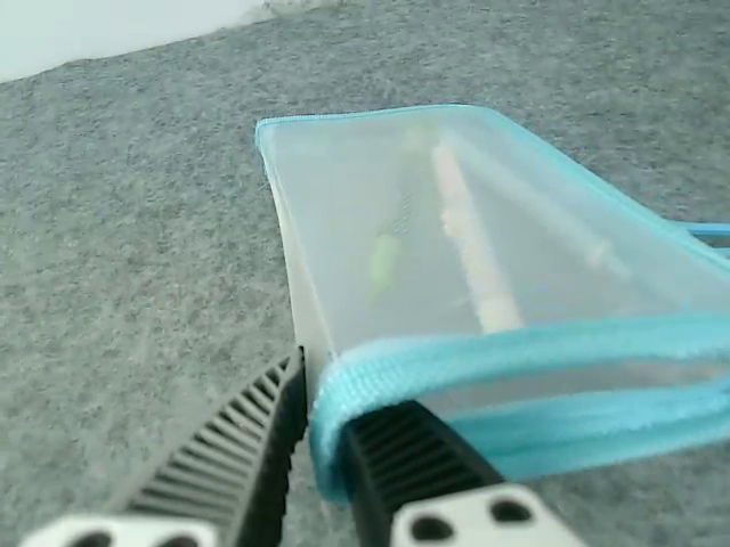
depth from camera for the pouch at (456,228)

Close to 22.0 cm.

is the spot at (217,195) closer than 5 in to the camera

No.

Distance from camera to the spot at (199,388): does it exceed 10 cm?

Yes.

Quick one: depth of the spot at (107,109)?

It's 32.1 cm away.

